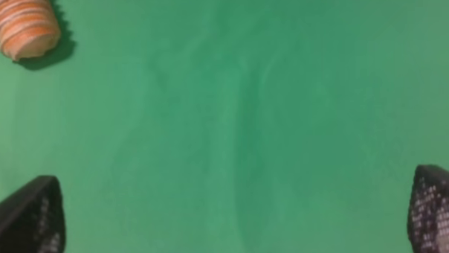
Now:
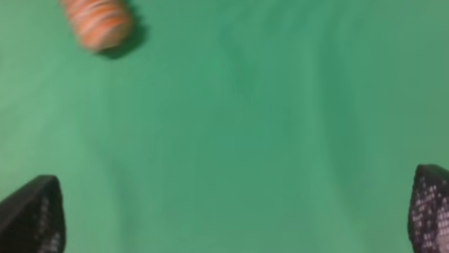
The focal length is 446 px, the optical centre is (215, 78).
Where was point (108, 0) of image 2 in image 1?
[39, 9]
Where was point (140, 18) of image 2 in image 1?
[69, 33]
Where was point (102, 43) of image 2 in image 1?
[23, 51]
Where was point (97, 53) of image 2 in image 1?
[16, 61]
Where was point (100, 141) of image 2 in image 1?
[2, 149]
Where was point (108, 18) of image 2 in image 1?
[35, 27]
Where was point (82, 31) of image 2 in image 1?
[4, 36]
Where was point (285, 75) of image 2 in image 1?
[205, 108]
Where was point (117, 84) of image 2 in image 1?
[32, 94]
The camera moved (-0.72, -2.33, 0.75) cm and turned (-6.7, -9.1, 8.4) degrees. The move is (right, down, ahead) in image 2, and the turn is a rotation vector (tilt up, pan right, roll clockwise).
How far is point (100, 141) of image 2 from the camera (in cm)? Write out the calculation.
In image 1: (2, 149)
Lens distortion: small
Without the rotation = (2, 149) rotated by (6.7, 9.1, -8.4) degrees = (94, 117)
Disparity in y = 117 − 141 = -24 px
Pixels from centre = 117 − 78 = 39 px
Depth = (focal length × move down − pixels from centre × move ahead) / disparity = (446 × (-2.33) − 39 × 0.75) / (-24) = (-1039.18 − 29.25) / (-24) = -1068.43 / (-24) = 44.5 cm
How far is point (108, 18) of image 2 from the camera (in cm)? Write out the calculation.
In image 1: (35, 27)
Lens distortion: small
Without the rotation = (35, 27) rotated by (6.7, 9.1, -8.4) degrees = (102, -2)
Disparity in y = -2 − 18 = -20 px
Pixels from centre = -2 − 78 = -80 px
Depth = (focal length × move down − pixels from centre × move ahead) / disparity = (446 × (-2.33) − (-80) × 0.75) / (-20) = (-1039.18 − (-60)) / (-20) = -979.18 / (-20) = 49.0 cm
